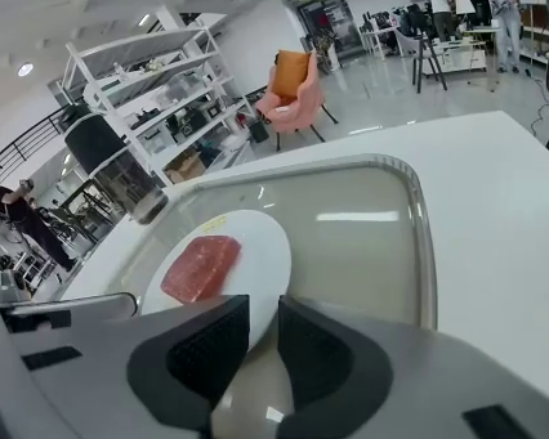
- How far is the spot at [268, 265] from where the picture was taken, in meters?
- 0.136 m
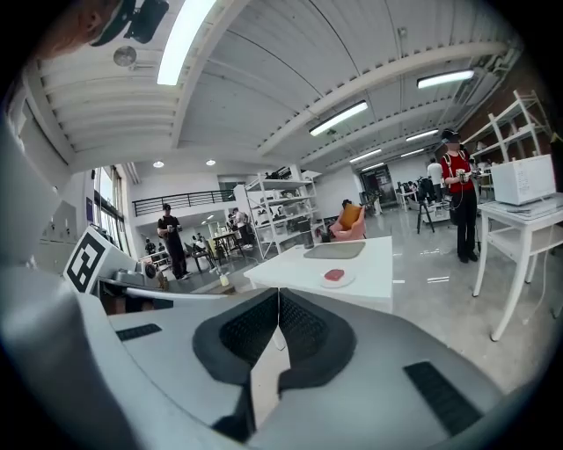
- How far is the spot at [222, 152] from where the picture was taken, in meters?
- 2.575 m
